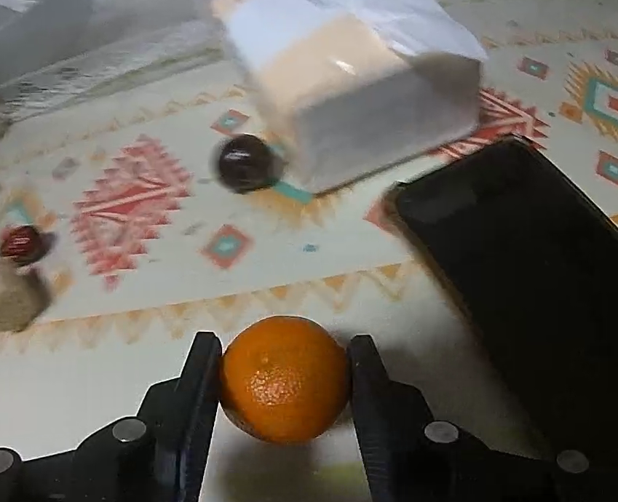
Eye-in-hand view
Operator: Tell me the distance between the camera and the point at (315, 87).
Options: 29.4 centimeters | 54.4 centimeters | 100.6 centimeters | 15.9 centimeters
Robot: 15.9 centimeters
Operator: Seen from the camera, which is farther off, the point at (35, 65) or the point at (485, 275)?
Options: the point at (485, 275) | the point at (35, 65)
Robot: the point at (35, 65)
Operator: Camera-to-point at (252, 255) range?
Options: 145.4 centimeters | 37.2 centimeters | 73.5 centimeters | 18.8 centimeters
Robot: 18.8 centimeters
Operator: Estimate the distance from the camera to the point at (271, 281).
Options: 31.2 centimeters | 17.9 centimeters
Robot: 17.9 centimeters
